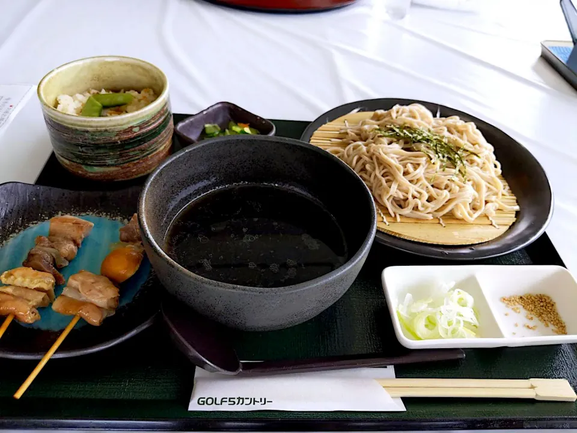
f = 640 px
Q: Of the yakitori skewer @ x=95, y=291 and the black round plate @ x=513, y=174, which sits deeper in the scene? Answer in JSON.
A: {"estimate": "black round plate"}
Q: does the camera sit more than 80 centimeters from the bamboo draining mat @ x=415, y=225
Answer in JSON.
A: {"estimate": false}
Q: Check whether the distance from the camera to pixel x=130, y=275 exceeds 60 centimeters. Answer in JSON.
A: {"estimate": false}
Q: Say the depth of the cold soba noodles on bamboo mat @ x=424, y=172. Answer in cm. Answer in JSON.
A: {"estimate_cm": 50}
